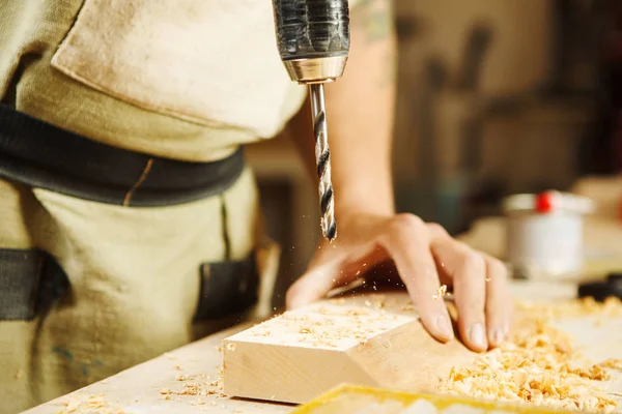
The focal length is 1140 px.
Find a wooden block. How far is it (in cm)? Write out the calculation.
Position in the image: (337, 351)
Opposite edges: (225, 361), (470, 351)
Apparent size = sqrt((470 - 225)^2 + (361 - 351)^2) = 245 px
True size: about 14.9 cm
Depth = focal length * true size / apparent size = 1140 * 14.9 / 245 = 69.3 cm
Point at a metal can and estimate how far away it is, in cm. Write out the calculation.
Position in the image: (545, 234)
Opposite edges: (538, 277), (553, 191)
Apparent size = sqrt((553 - 538)^2 + (277 - 191)^2) = 87 px
True size: about 9.3 cm
Depth = focal length * true size / apparent size = 1140 * 9.3 / 87 = 121.9 cm
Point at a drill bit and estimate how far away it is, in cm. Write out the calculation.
Position in the image: (323, 160)
Opposite edges: (315, 84), (330, 239)
Apparent size = sqrt((330 - 315)^2 + (239 - 84)^2) = 156 px
True size: about 8.9 cm
Depth = focal length * true size / apparent size = 1140 * 8.9 / 156 = 65.0 cm
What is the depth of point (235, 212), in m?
0.967
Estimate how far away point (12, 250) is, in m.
0.796
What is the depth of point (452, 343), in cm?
76.3
